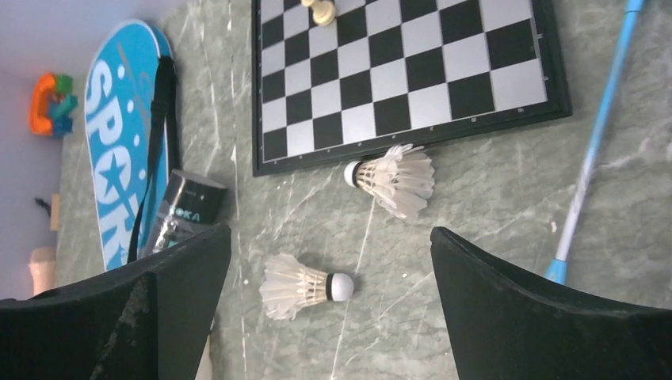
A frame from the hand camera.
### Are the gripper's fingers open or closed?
Open

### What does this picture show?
Two dark gripper fingers reach over a grey marbled surface holding two shuttlecocks, a black-and-white checkered board, a blue item with white lettering and a black strap, a dark cylindrical container and a blue-and-white stick.

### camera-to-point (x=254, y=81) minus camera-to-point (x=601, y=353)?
The depth offset of point (x=254, y=81) relative to point (x=601, y=353) is 367 millimetres.

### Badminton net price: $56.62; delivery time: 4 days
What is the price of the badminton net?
The badminton net costs $56.62.

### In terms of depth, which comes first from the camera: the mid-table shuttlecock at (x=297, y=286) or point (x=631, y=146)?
Of the mid-table shuttlecock at (x=297, y=286) and point (x=631, y=146), the shallower in depth is point (x=631, y=146).

